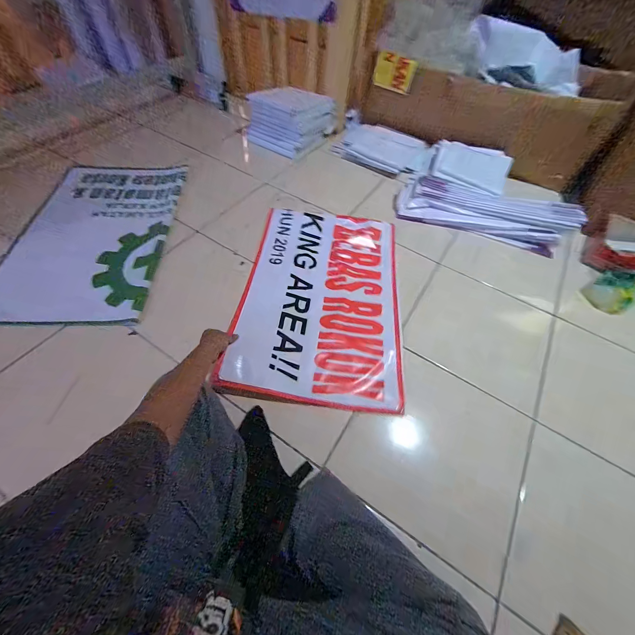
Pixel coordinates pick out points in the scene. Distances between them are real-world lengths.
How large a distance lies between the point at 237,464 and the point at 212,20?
85.41 inches

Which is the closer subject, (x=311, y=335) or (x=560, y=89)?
(x=311, y=335)

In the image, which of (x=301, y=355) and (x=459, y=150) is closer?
(x=301, y=355)

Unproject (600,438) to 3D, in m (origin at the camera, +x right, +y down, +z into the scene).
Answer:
(1.044, 0.448, 1.039)

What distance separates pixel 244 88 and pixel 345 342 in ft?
6.214

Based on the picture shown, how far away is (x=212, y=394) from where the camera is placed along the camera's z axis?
0.597m

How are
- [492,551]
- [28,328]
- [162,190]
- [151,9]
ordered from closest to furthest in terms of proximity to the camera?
[492,551]
[28,328]
[162,190]
[151,9]

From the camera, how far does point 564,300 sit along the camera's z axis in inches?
43.14

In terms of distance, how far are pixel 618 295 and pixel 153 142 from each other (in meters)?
2.339

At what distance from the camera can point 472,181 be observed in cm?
116.9

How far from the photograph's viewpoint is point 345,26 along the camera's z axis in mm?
1309

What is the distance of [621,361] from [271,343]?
1.262 meters

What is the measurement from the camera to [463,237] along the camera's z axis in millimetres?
1070

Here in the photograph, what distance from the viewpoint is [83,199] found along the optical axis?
3.829 ft

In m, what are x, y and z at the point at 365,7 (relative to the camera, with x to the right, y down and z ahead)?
(0.220, -1.419, 1.291)

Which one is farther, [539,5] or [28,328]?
[539,5]

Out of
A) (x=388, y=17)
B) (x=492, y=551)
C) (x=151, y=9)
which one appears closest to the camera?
(x=492, y=551)

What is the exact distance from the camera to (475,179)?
116.9 centimetres

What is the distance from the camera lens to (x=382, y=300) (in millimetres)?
923

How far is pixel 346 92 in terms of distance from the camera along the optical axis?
5.022 feet

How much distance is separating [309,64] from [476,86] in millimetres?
834

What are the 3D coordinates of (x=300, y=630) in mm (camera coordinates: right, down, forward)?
(-27, 492, 442)

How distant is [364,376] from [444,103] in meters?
1.507
